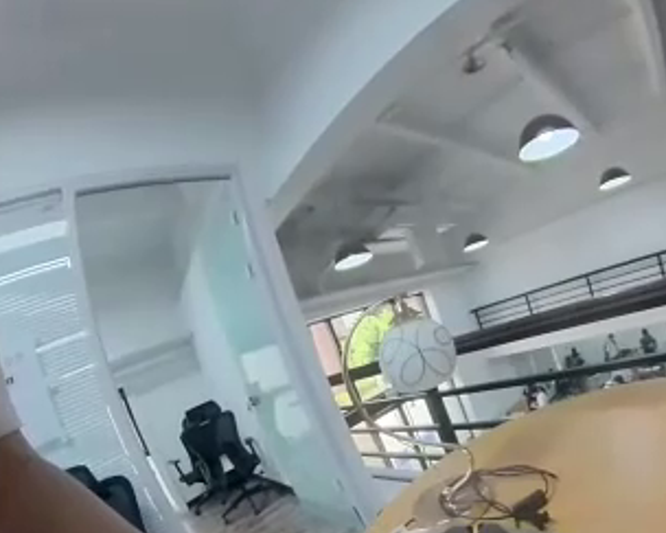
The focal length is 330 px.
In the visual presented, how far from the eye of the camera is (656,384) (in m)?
0.503

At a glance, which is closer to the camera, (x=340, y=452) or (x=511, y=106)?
(x=340, y=452)

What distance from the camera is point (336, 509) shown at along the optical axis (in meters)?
2.048

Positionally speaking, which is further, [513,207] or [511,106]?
[513,207]

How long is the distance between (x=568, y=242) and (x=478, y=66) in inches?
162.13

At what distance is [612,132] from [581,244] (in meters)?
2.012

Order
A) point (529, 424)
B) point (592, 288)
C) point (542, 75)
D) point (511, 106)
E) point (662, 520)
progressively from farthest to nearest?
1. point (592, 288)
2. point (511, 106)
3. point (542, 75)
4. point (529, 424)
5. point (662, 520)

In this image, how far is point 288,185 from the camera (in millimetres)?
2179

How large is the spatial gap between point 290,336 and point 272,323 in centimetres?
13.3

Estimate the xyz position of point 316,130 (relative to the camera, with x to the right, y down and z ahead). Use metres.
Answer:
(-0.109, -0.699, 1.833)

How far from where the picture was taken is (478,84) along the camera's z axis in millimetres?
3649

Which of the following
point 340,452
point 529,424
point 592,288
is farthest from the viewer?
point 592,288

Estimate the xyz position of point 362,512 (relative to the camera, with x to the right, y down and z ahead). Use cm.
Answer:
(7.5, 151.3, 176.6)

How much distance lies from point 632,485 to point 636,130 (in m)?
6.109

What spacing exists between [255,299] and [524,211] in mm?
5147

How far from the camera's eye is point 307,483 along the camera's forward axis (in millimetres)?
2311

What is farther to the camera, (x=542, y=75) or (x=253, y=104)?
(x=542, y=75)

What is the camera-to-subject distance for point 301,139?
1.967 m

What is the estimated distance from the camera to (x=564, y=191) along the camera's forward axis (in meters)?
4.957

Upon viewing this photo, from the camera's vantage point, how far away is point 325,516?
2286 mm

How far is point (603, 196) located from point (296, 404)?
5.725m

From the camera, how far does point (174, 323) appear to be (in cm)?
409.4

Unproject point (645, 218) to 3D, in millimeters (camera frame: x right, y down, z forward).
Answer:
(4838, -1184, 3965)
